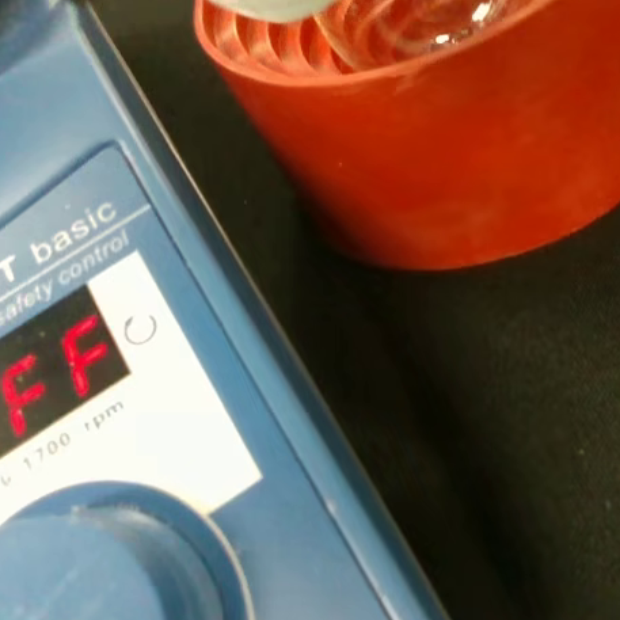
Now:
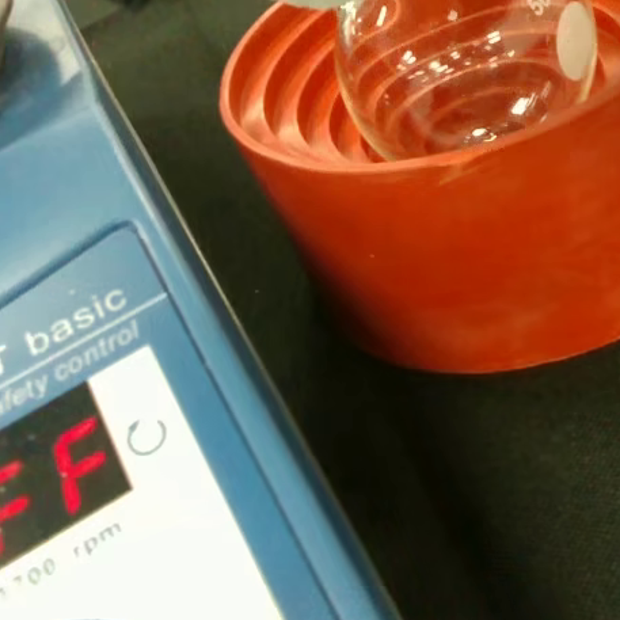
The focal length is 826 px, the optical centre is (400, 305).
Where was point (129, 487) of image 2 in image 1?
[128, 372]
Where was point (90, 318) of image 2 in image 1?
[85, 229]
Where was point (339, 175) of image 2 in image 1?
[306, 88]
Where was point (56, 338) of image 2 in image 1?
[57, 248]
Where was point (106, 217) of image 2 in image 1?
[92, 138]
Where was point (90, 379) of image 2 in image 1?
[89, 282]
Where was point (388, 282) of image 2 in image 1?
[357, 188]
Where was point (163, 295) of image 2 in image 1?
[147, 206]
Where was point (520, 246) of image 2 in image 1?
[472, 150]
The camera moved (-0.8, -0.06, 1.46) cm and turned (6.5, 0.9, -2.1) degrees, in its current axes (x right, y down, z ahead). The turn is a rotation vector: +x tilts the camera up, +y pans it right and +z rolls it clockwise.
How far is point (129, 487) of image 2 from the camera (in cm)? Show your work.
In image 1: (128, 372)
Lens distortion: small
With the camera's turn undone = (128, 372) rotated by (-6.5, -0.9, 2.1) degrees = (105, 458)
Parallax in y = 458 − 487 = -29 px
Pixels from centre = 458 − 305 = 153 px
Depth = (focal length × move down − pixels from centre × move ahead) ÷ parallax = (826 × (-0.06) − 153 × 1.46) ÷ (-29) = (-49.56 − 223.38) ÷ (-29) = -272.94 ÷ (-29) = 9.4 cm
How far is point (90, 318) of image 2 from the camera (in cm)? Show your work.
In image 1: (85, 229)
Lens distortion: small
With the camera's turn undone = (85, 229) rotated by (-6.5, -0.9, 2.1) degrees = (73, 311)
Parallax in x = 73 − 90 = -17 px
Pixels from centre = 73 − 400 = -327 px
Depth = (focal length × move right − pixels from centre × move ahead) ÷ parallax = (826 × (-0.8) − (-327) × 1.46) ÷ (-17) = (-660.8 − (-477.42)) ÷ (-17) = -183.38 ÷ (-17) = 10.8 cm
